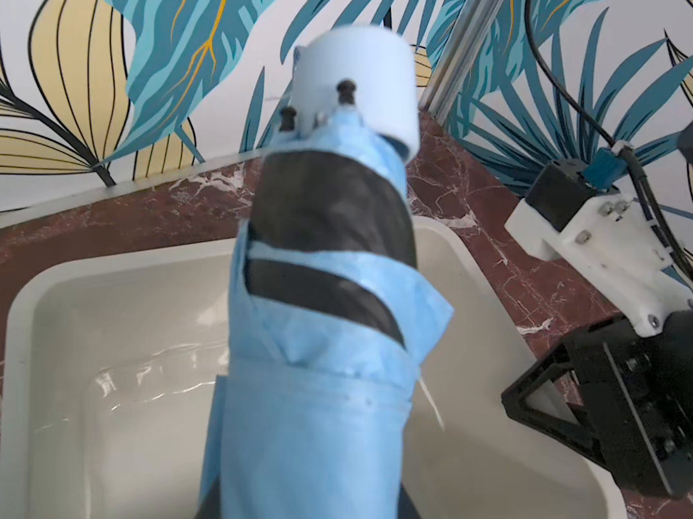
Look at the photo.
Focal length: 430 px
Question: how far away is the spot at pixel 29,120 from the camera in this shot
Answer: 36.2 centimeters

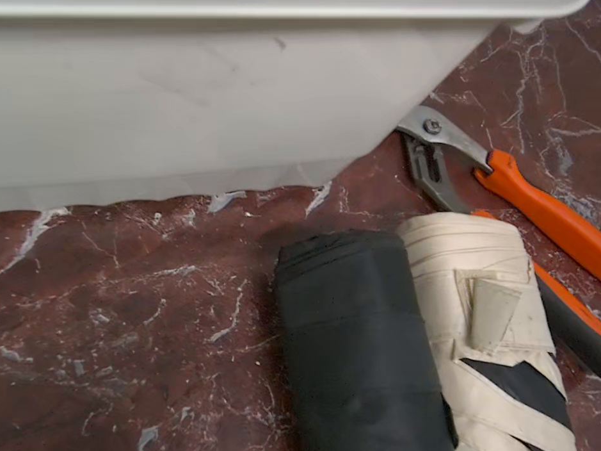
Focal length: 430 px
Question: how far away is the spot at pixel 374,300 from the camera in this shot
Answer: 19.9 centimeters

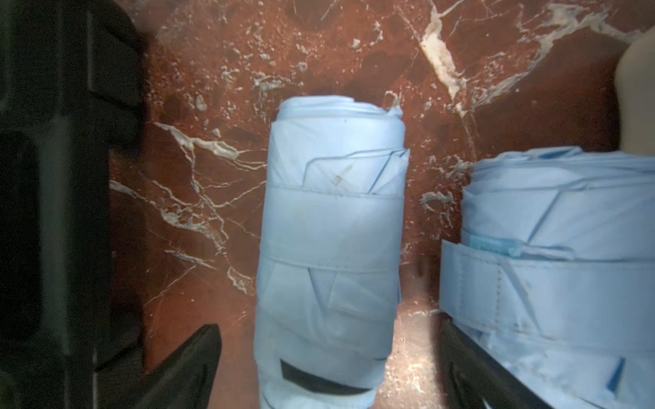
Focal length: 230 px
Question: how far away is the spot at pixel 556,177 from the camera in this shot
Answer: 7.9 centimeters

